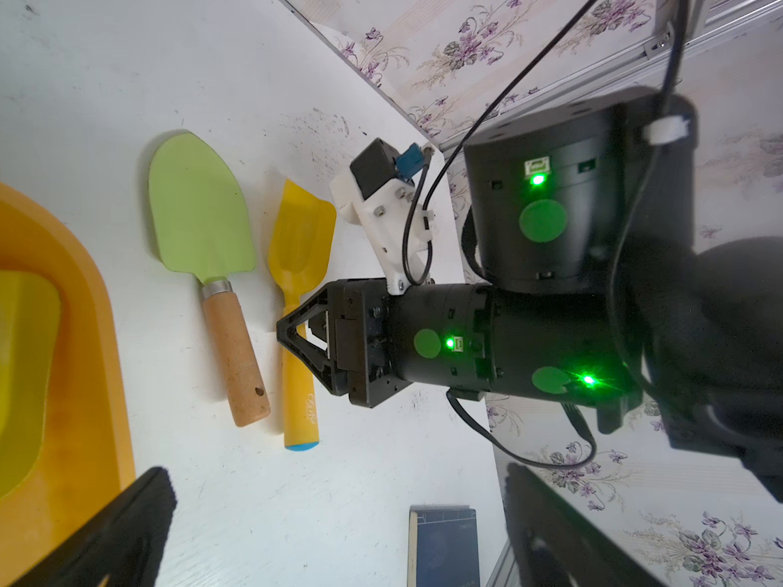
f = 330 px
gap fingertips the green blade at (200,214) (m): 0.20
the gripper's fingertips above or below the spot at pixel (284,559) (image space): above
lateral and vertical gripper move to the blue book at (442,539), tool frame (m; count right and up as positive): [0.12, -0.34]
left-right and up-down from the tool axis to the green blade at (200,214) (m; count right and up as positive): [-0.10, 0.03]
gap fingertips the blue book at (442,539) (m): 0.40
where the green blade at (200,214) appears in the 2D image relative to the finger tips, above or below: above
